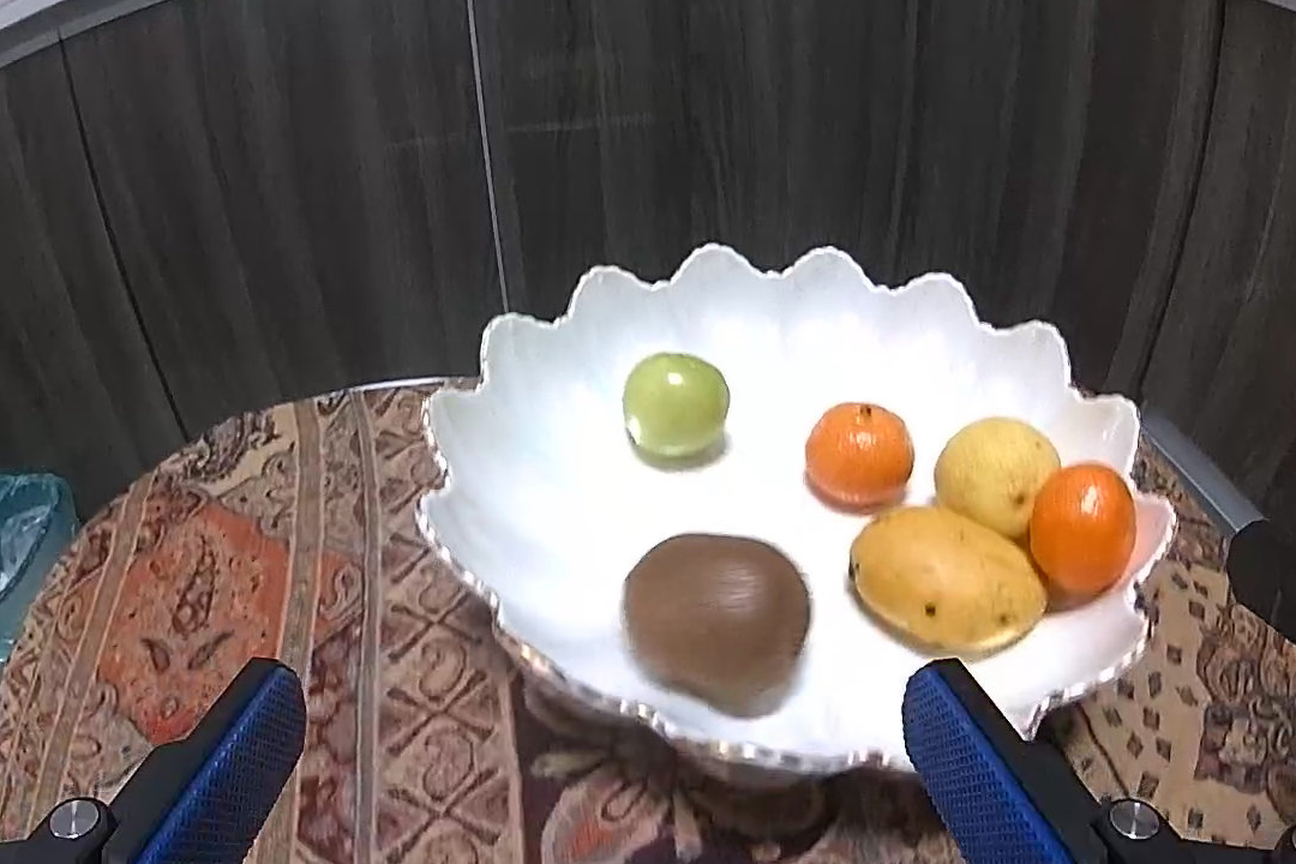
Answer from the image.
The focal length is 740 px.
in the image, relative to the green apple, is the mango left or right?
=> right
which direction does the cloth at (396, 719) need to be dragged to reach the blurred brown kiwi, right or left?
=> right
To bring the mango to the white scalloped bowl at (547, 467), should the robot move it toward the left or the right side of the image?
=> left
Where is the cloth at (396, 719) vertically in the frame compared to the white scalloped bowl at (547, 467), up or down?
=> down
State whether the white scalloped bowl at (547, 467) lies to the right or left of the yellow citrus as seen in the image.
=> left
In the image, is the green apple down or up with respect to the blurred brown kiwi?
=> up
